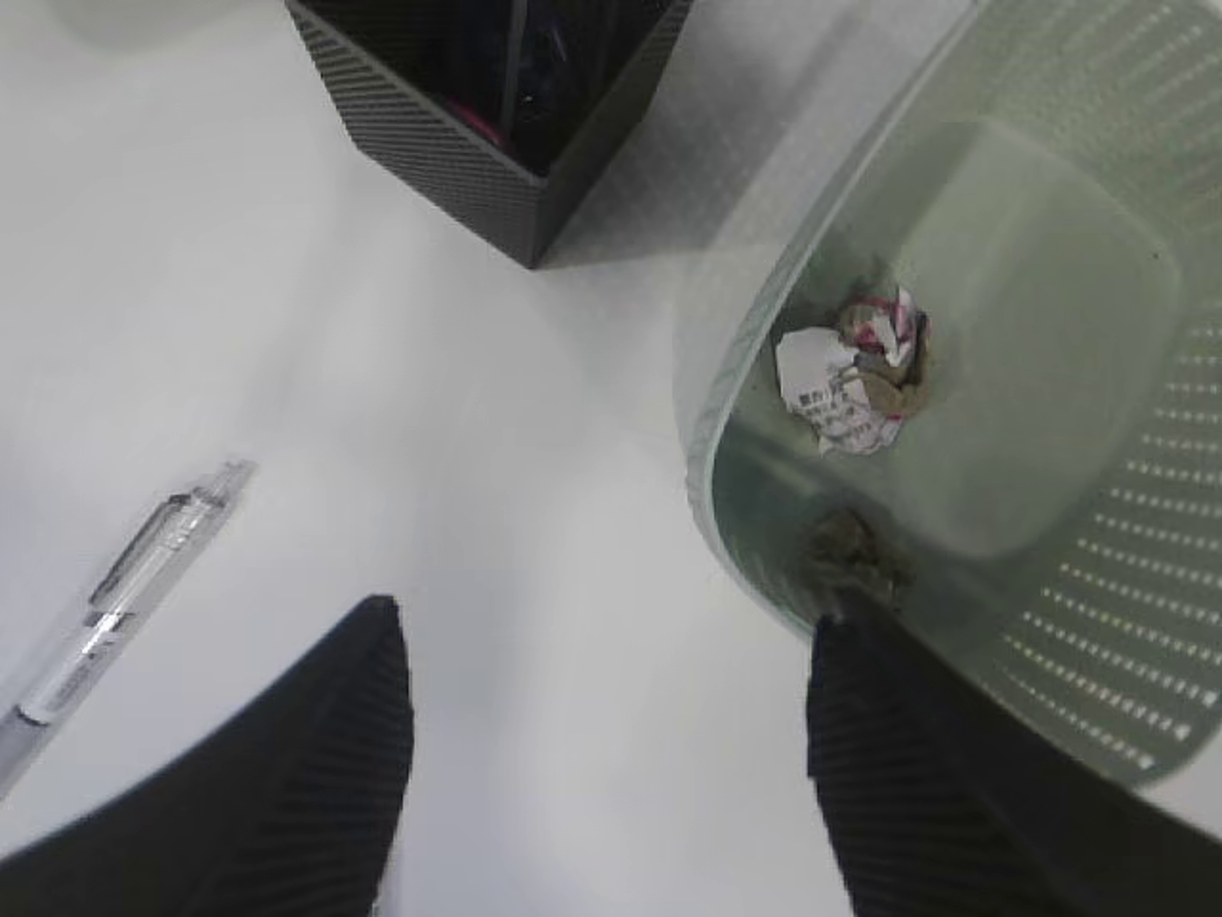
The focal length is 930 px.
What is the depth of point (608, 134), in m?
0.258
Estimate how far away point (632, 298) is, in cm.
31.5
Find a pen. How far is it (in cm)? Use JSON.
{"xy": [180, 526], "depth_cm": 29.1}
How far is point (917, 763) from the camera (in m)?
0.085
